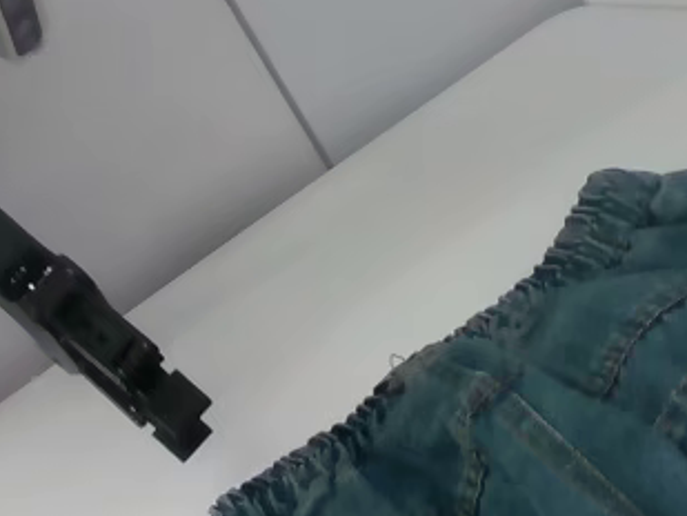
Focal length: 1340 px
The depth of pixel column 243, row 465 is 604 mm.
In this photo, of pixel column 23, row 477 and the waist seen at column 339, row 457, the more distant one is pixel column 23, row 477.
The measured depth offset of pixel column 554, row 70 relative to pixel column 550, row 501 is 370 mm.
